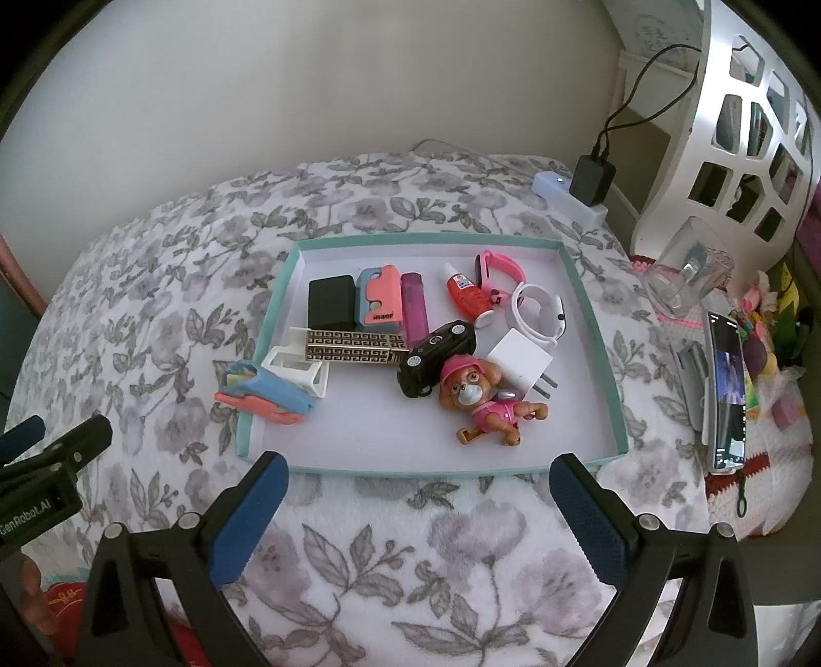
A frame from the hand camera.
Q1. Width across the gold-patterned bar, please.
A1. I'd put it at 0.9 in.

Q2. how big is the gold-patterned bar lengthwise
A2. Probably 3.0 in.

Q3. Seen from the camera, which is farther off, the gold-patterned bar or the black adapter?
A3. The black adapter, by depth.

